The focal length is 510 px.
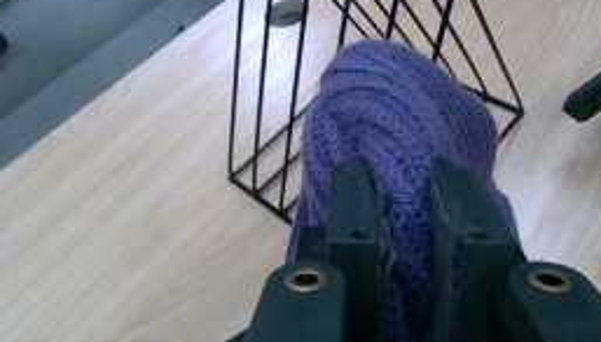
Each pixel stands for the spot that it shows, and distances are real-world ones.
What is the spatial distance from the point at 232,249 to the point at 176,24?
4.577 ft

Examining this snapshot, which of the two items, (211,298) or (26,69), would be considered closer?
(211,298)

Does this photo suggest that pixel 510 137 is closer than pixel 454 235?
No

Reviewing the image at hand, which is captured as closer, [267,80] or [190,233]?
[190,233]

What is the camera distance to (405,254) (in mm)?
92

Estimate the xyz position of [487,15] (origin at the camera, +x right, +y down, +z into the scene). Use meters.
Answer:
(0.183, -0.152, 0.481)

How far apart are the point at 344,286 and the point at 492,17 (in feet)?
1.566

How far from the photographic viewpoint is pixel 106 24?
171.7cm

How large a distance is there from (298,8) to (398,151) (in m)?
0.484

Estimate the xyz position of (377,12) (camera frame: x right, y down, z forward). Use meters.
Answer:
(0.080, -0.163, 0.520)

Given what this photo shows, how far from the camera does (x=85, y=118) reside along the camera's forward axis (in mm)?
514

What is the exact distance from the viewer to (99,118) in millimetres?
509

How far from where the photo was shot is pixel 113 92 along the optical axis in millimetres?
530

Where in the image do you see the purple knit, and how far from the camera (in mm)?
[398, 125], 110 mm

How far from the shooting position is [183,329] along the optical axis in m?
0.356

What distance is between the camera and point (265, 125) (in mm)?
456

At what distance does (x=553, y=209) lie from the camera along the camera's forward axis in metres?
0.346

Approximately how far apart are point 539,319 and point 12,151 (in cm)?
159.9
